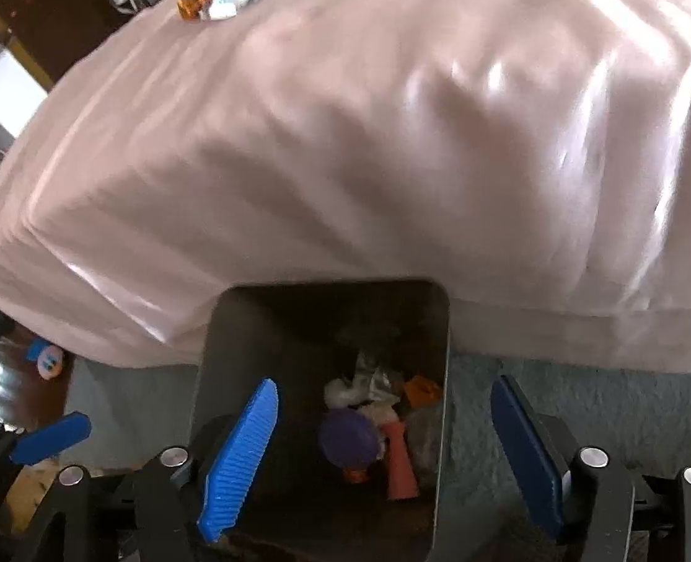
From the look of it, the point at (464, 154) is 13.1 cm from the camera.
The picture puts the point at (233, 239) at a depth of 22.1 cm.
The camera is separated from the point at (346, 17) by 15.3 cm.
When the point at (257, 14) and the point at (119, 273) are compared by camera distance, the farther is the point at (119, 273).
Seen from the camera, the point at (645, 317) lies at a depth of 19.4 cm.
The distance separating the point at (464, 154) and the point at (645, 317) is roughly 18.1 cm.
The estimated distance from the point at (257, 14) to the point at (119, 273) is 21.7 cm.
Along the camera's viewing axis, the point at (323, 156) is 14.5 cm out.
